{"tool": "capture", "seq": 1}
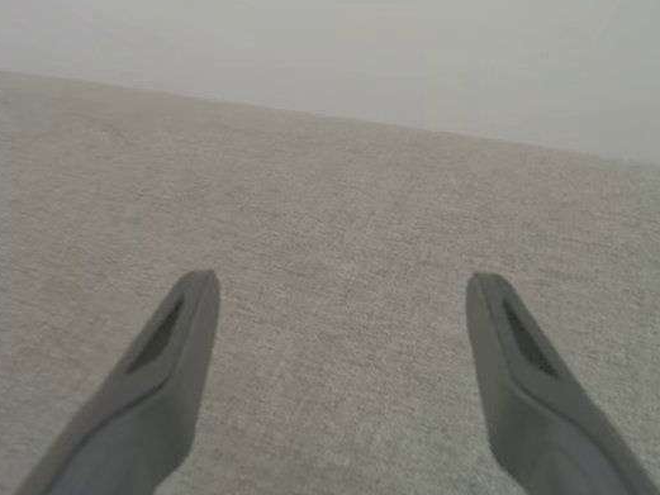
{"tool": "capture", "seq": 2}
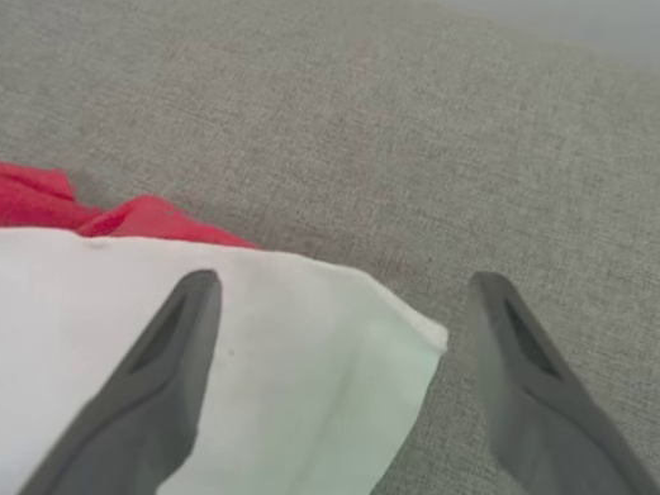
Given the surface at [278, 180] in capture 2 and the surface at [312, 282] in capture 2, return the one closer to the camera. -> surface at [312, 282] in capture 2
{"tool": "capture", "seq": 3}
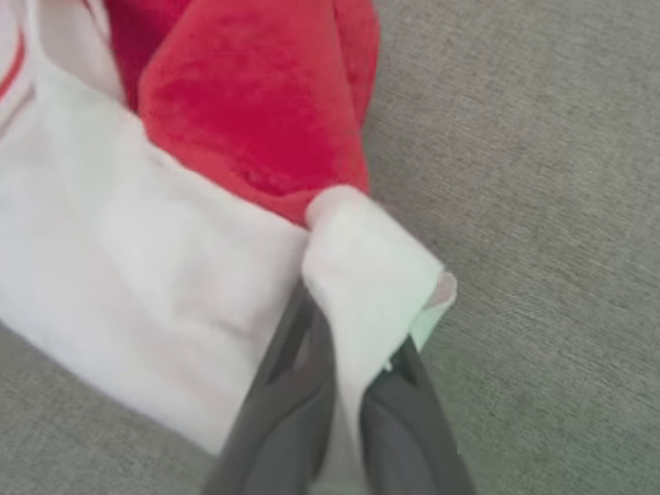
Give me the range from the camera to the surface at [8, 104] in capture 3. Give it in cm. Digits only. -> 11.6
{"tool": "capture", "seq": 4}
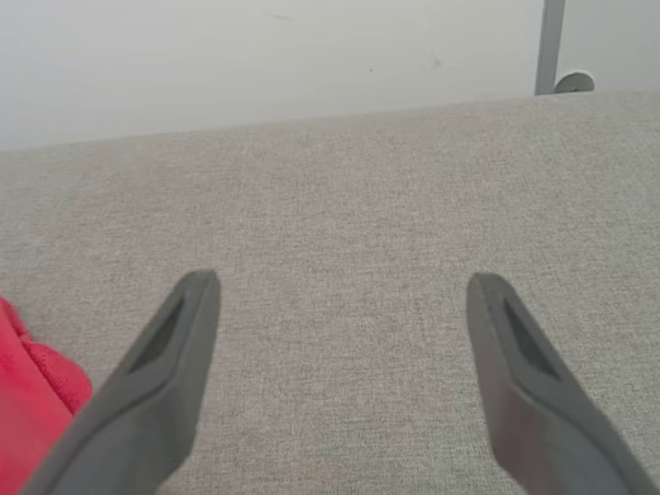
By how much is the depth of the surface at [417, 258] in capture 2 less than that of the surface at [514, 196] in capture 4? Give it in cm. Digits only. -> 14.8
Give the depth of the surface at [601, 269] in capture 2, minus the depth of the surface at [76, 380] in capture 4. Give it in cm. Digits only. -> -6.9
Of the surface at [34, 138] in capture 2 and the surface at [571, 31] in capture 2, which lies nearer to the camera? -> surface at [34, 138] in capture 2
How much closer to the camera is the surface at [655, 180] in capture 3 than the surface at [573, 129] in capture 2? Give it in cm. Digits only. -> 6.4
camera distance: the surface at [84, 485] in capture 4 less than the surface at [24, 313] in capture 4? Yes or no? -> Yes
